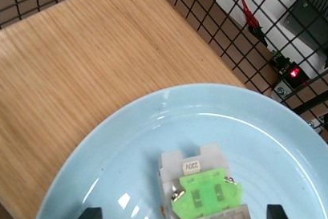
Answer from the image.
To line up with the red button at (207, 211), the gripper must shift right.
